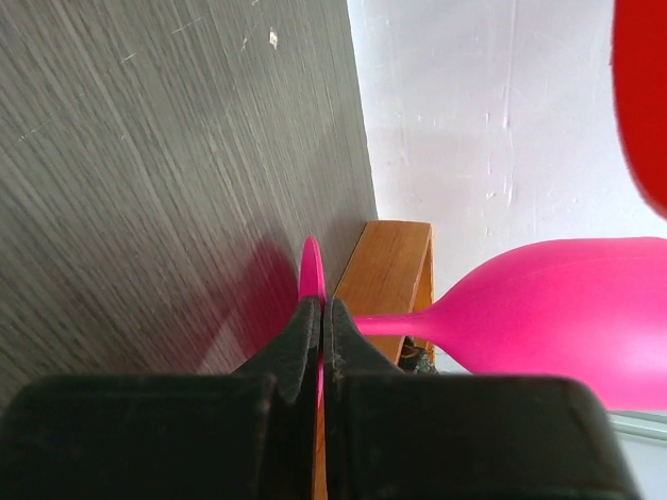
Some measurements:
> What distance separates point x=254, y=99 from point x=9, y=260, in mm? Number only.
107
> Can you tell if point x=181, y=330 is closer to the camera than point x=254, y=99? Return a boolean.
True
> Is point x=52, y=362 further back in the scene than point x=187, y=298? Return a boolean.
False
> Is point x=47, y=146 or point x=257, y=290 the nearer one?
point x=47, y=146
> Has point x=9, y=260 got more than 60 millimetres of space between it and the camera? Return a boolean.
True
